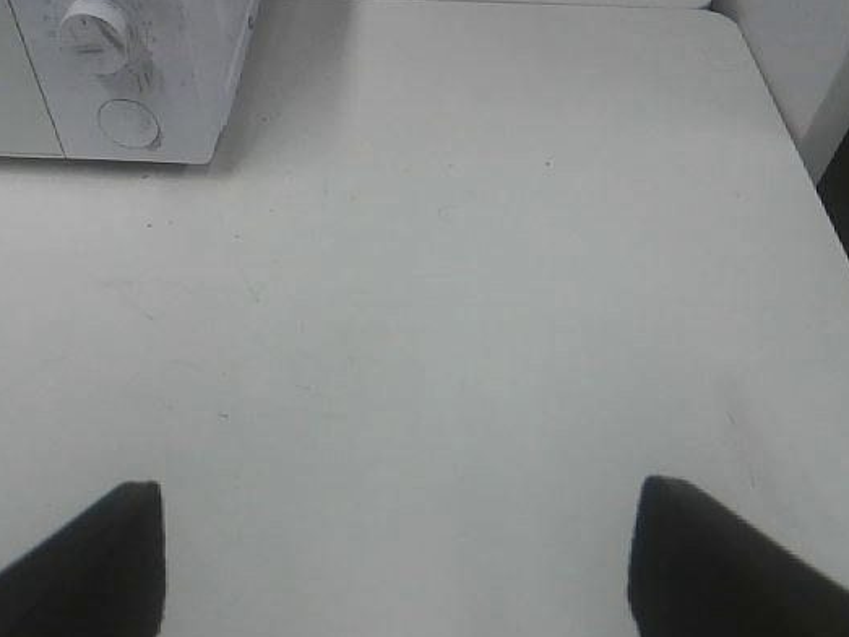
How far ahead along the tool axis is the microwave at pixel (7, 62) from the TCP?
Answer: 39.2 cm
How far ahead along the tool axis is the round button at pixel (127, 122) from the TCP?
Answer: 40.9 cm
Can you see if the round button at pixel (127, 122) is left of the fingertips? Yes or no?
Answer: yes
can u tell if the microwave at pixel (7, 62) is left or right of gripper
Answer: left
